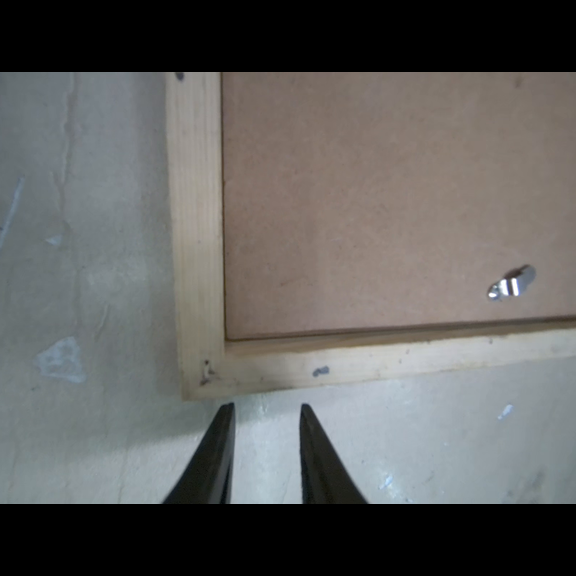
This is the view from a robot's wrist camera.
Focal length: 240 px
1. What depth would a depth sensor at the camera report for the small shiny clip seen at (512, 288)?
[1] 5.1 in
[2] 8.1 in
[1] 5.1 in
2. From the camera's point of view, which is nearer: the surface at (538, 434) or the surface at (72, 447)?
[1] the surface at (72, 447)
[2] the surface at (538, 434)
[1] the surface at (72, 447)
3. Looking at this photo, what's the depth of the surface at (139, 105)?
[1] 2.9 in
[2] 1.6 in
[1] 2.9 in
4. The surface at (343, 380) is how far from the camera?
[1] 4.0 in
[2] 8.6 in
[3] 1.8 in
[1] 4.0 in
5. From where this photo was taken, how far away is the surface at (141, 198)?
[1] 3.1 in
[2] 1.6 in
[1] 3.1 in
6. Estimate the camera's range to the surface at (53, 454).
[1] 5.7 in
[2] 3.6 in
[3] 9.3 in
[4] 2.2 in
[2] 3.6 in
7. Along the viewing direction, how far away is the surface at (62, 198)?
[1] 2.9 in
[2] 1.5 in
[1] 2.9 in
